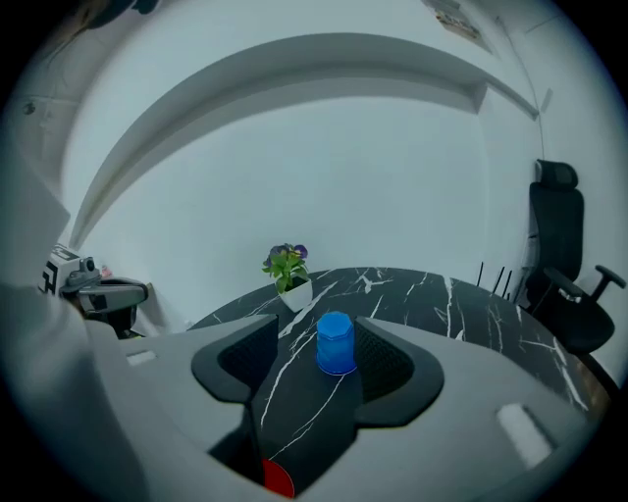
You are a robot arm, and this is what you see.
What depth would a depth sensor at the camera report for the surface at (433, 134)?
=> 39.4 centimetres
how far between the surface at (433, 134) and the surface at (287, 266)
=> 69.7 centimetres
How far does the surface at (190, 272) lie from the point of view of this shot?
=> 58.2 centimetres
Between the surface at (373, 169) and the surface at (190, 272), how far is it?
=> 89.0 centimetres
Checking: how far is the surface at (429, 269) from the surface at (369, 251)?
=> 30.9 centimetres
What is the depth value of the surface at (345, 369)?
=> 17.5 centimetres
